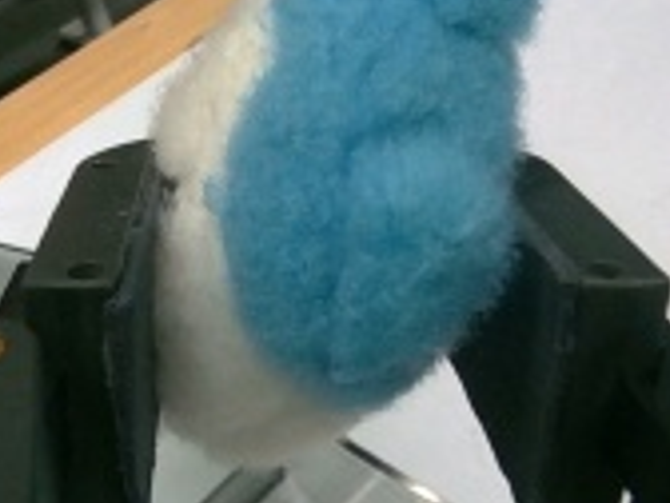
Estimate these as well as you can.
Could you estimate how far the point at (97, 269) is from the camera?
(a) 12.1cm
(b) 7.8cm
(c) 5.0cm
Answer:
b
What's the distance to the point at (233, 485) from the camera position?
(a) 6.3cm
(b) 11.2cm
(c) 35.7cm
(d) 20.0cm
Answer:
d
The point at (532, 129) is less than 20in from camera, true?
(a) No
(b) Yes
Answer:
b
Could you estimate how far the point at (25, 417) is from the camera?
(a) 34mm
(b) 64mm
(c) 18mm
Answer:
b
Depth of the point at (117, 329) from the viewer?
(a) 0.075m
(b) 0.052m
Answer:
a
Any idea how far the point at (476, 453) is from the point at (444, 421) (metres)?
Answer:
0.013m
